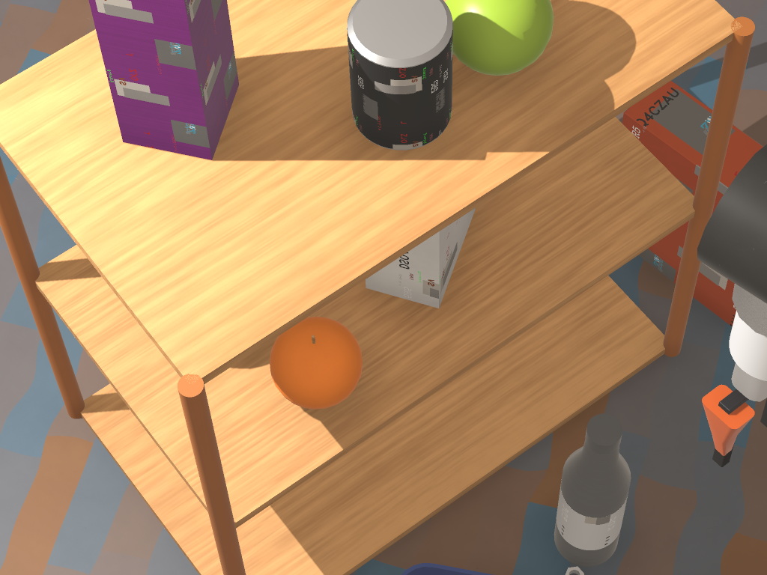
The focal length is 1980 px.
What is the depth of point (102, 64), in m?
1.497
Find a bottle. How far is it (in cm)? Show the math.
Location: (593, 496)
Endpoints: (561, 484), (627, 495)
Span in the image = sqrt((627 - 561)^2 + (495 - 484)^2) = 67 px
True span ≈ 5.8 cm
Distance = focal length * true span / span in the image = 1980 * 5.8 / 67 = 171.4 cm
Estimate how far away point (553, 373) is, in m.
1.929
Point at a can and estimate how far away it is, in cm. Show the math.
Location: (401, 70)
Endpoints: (350, 75), (452, 75)
Span in the image = 452 - 350 = 102 px
True span ≈ 7.2 cm
Distance = focal length * true span / span in the image = 1980 * 7.2 / 102 = 139.8 cm
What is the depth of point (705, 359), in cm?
194.5
